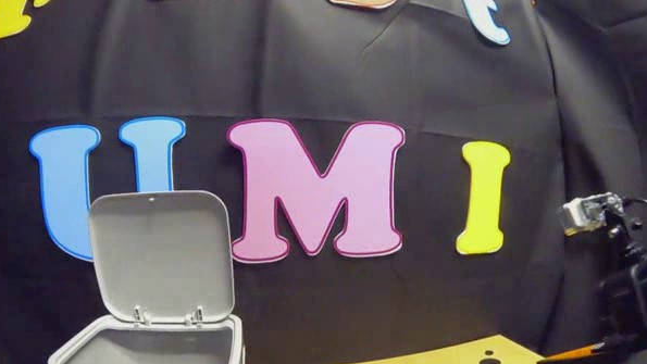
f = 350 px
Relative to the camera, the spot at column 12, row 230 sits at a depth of 52.6 cm.
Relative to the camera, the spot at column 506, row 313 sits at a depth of 79.1 cm.
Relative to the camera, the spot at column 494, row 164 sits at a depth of 77.6 cm.
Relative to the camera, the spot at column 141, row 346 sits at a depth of 39.6 cm.
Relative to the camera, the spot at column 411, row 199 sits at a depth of 73.4 cm.
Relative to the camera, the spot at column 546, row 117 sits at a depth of 81.4 cm.
